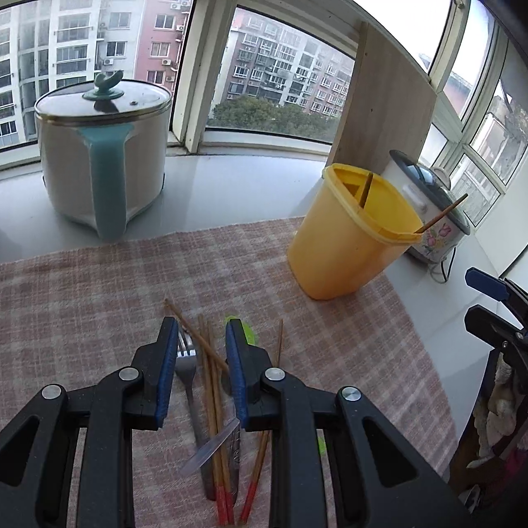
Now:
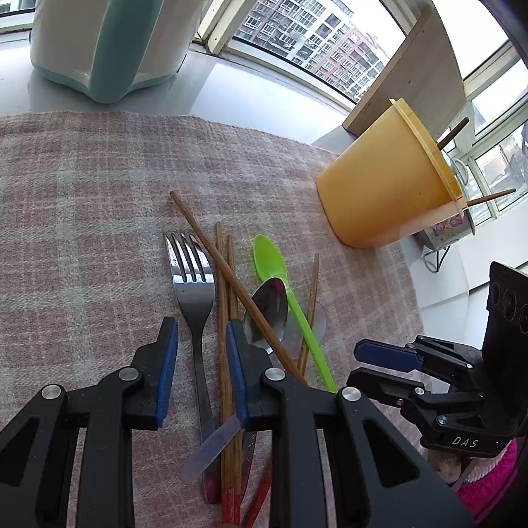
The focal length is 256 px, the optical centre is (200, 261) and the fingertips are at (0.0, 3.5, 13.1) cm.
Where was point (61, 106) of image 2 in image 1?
[82, 242]
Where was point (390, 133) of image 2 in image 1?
[325, 204]
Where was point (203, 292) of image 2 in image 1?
[188, 363]
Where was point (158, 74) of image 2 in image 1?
[145, 203]
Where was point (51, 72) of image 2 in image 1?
[69, 216]
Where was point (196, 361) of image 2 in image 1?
[190, 403]
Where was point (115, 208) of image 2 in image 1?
[131, 316]
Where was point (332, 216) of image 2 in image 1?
[301, 280]
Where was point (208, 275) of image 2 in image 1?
[192, 350]
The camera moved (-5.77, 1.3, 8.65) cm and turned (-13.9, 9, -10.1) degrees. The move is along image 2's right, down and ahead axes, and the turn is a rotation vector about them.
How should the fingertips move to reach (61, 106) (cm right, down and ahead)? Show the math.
Match in image 1: (82, 242)
Lens distortion: too large to triangulate
Depth by eye ≈ 16.1 cm
Right of the camera ≈ -11.7 cm
Down from the camera ≈ -13.0 cm
From the fingertips = (right, down, depth) - fingertips = (-11.7, -13.0, 16.1) - (0.0, 3.5, 13.1) = (-11.7, -16.5, 3.0) cm
Between the fingers? no
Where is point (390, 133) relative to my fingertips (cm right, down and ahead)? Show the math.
Match in image 1: (325, 204)
Lens distortion: too large to triangulate
Depth by eye ≈ 15.5 cm
Right of the camera ≈ 16.6 cm
Down from the camera ≈ -11.1 cm
From the fingertips = (right, down, depth) - fingertips = (16.6, -11.1, 15.5) - (0.0, 3.5, 13.1) = (16.6, -14.6, 2.4) cm
Between the fingers? no
